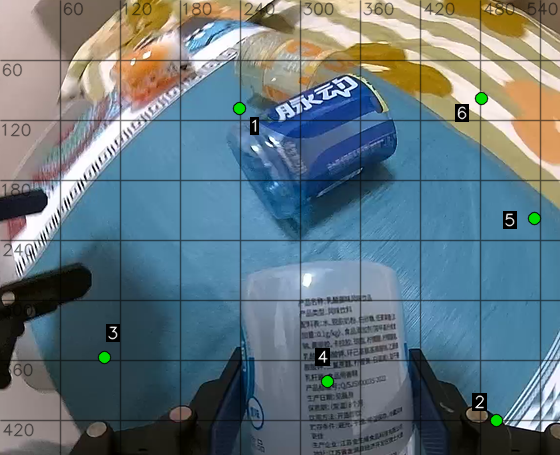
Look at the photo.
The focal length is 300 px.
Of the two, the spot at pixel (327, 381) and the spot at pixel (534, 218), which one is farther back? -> spot at pixel (534, 218)
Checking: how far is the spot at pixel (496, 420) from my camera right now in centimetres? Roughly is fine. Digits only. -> 5
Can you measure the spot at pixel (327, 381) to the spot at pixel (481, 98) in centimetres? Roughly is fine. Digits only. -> 59
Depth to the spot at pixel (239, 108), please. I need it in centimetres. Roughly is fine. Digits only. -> 26
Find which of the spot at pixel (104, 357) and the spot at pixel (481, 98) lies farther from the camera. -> spot at pixel (481, 98)
